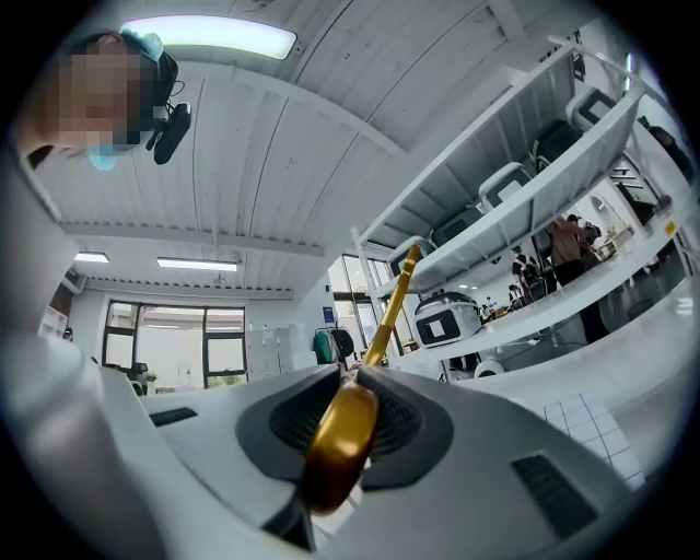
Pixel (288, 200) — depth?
172.5 cm
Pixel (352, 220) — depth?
213.0 cm
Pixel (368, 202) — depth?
188.6 cm
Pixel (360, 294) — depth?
495.4 cm
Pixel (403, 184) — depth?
160.8 cm
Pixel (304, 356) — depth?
305.6 cm
